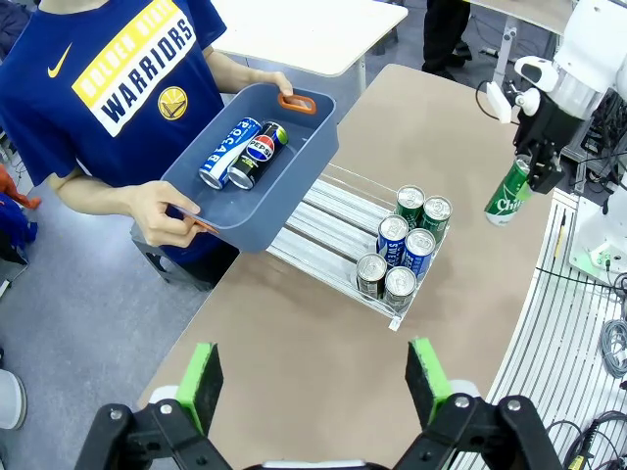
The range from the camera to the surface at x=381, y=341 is 0.65m.
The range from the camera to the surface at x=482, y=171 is 0.79m.
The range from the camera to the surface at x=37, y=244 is 2.07m.
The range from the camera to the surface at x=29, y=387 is 1.54m.
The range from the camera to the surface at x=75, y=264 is 1.93m.
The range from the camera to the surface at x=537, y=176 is 0.44m.
